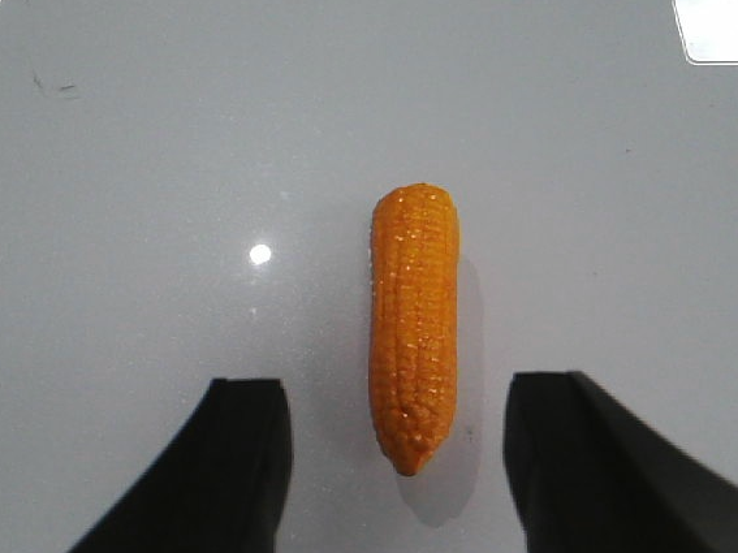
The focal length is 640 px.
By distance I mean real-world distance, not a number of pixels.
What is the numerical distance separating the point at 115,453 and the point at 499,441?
0.176 m

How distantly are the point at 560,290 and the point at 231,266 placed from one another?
0.173 metres

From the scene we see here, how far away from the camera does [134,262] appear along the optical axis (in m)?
0.350

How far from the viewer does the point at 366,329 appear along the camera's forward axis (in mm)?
324

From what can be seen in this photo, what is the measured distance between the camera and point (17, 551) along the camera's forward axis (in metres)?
0.286

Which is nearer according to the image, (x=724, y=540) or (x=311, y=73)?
(x=724, y=540)

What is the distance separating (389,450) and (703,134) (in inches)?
10.25

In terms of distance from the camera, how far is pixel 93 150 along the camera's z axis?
0.389 meters

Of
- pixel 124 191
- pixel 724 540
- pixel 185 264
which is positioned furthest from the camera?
pixel 124 191

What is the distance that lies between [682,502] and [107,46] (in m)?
0.451

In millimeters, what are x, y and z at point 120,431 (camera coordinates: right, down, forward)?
(-116, 72, 307)

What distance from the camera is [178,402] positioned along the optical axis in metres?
0.312

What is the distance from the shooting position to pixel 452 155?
14.64 inches

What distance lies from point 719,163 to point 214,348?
0.965 feet

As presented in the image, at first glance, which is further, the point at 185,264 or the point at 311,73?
the point at 311,73

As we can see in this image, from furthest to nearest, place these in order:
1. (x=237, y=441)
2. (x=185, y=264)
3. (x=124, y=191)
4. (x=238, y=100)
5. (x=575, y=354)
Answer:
(x=238, y=100)
(x=124, y=191)
(x=185, y=264)
(x=575, y=354)
(x=237, y=441)

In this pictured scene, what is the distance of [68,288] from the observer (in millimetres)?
344

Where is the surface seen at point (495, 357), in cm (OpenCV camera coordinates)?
(6.2, 3.9, 31.3)

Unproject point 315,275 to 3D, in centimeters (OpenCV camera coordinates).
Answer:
(-2.8, -0.1, 34.0)

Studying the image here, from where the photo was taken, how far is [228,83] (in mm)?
408

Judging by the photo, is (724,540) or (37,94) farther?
(37,94)

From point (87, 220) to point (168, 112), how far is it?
85 mm

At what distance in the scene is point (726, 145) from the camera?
1.193 feet
